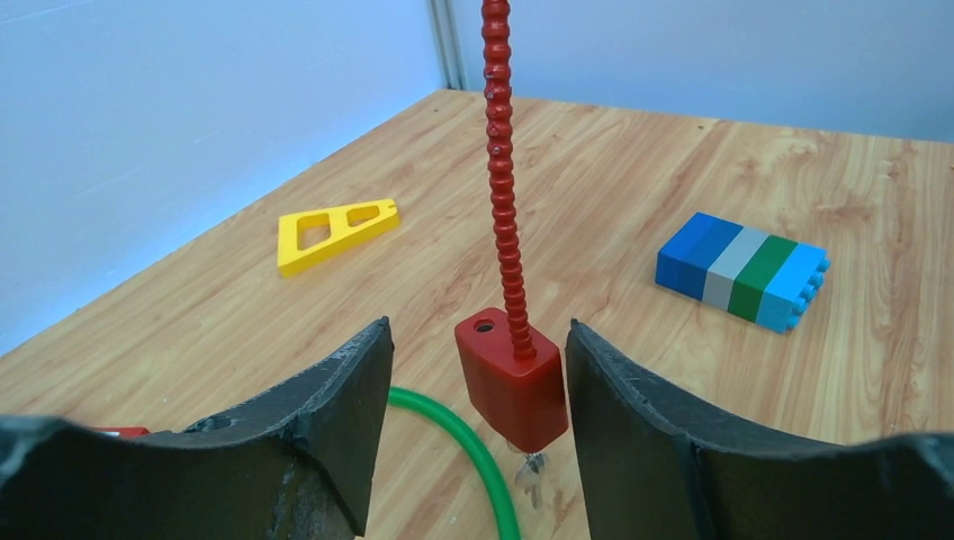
[request] The blue block at pixel <684, 241>: still ahead of the fingertips after they advance 13 cm in the direction they face?
[reply] yes
[request] The yellow triangle: still ahead of the fingertips after they advance 20 cm in the direction they face?
[reply] yes
[request] The blue brick at pixel <723, 230>: still ahead of the fingertips after they advance 14 cm in the direction they face?
[reply] yes
[request] you're the gripper. is the red lock at pixel <514, 385> less than 7.2 cm from your fingertips?
[reply] yes
[request] Gripper needs to go left or right to reach the blue block at pixel <684, 241>?
[reply] right
[request] Exercise: find the lateral displacement from the fingertips to the yellow triangle. A rough figure will do.
[reply] 13 cm to the left
